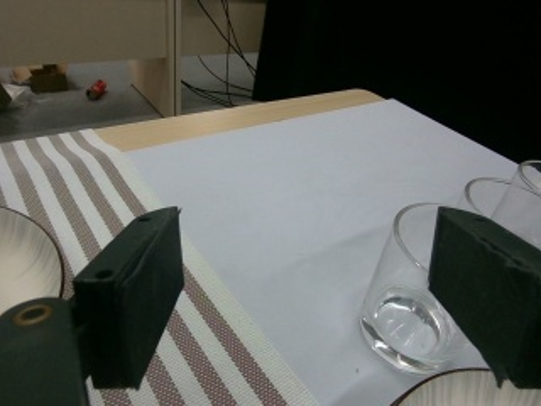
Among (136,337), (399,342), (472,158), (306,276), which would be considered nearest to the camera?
(136,337)

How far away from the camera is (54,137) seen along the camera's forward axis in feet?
1.36

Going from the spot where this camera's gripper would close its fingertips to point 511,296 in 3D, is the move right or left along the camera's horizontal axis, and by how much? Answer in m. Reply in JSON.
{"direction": "right", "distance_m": 0.036}

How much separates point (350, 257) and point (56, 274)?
209mm

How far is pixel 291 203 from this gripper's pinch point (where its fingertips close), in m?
0.23

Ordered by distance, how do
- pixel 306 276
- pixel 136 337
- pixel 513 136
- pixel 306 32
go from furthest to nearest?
pixel 306 32 → pixel 513 136 → pixel 306 276 → pixel 136 337

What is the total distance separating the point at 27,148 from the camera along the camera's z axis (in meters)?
0.39

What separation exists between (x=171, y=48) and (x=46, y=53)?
0.48 m

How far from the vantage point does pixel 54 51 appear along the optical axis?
4.495 feet

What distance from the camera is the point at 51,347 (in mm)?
54

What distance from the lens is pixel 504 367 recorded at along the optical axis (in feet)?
0.24

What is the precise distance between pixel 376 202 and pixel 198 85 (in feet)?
6.70

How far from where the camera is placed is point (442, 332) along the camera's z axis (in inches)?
7.73

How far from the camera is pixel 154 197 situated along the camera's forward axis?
324 mm

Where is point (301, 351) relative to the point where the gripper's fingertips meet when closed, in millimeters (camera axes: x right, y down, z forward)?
(8, 85, 114)

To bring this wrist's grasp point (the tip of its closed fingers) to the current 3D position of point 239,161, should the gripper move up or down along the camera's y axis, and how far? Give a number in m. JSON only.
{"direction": "up", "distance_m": 0.052}

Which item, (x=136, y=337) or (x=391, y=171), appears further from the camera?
(x=391, y=171)

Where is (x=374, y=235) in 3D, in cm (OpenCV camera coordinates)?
(9.3, 2.9, 32.6)

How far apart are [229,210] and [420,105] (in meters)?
1.17

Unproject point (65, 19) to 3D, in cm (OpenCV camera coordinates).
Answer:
(-74.1, -66.3, 132.5)

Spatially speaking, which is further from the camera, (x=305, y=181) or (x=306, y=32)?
(x=306, y=32)

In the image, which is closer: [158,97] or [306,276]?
[306,276]

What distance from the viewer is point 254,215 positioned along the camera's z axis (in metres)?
0.33

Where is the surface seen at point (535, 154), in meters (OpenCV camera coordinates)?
(0.763, -0.139, 1.037)

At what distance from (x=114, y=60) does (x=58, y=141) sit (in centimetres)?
128.9

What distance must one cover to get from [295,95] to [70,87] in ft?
4.14

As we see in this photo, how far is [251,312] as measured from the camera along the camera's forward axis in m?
0.24
